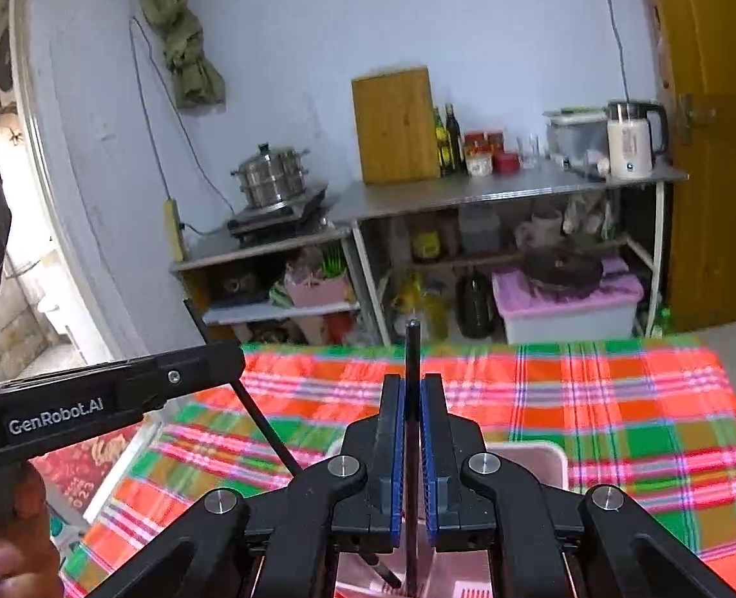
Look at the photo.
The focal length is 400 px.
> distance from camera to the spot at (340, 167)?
1.6 meters
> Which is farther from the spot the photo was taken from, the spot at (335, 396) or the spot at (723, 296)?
the spot at (723, 296)
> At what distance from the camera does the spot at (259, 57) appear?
1.4 meters
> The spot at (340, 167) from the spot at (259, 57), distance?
0.6 meters
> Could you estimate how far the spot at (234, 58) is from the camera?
1.4 meters
